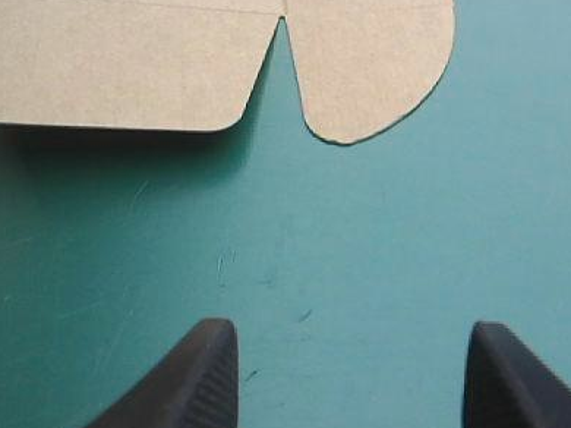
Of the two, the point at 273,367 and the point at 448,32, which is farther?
the point at 448,32

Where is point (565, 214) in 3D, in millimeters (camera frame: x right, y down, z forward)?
(134, 0, 337)

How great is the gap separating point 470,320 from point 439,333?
0.050ft

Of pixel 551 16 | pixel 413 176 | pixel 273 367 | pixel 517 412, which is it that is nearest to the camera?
pixel 517 412

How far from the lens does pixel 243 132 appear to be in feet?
1.209

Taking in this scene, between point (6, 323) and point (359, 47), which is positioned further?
point (359, 47)

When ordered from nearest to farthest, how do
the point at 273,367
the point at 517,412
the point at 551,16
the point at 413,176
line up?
the point at 517,412
the point at 273,367
the point at 413,176
the point at 551,16

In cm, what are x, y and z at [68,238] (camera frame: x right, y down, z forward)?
(-9.8, 1.1, 34.0)

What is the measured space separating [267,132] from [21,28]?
132 millimetres

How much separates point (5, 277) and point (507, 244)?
22.5 cm

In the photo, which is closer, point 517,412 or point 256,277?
point 517,412

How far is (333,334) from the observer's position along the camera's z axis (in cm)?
31.2

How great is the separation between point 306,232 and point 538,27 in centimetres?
18.7

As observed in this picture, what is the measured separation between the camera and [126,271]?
0.331 m

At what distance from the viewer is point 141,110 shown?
34.5 centimetres

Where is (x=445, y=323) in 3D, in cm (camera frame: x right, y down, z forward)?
(7.0, 4.7, 31.3)

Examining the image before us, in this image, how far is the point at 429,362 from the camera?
0.304m

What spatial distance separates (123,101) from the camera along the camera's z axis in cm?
34.7

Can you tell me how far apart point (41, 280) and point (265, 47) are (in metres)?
0.165

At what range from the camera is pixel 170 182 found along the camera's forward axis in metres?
0.354

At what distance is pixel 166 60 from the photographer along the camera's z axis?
14.61 inches

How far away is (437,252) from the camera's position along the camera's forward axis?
1.082 feet

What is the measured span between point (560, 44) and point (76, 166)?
26.6 cm
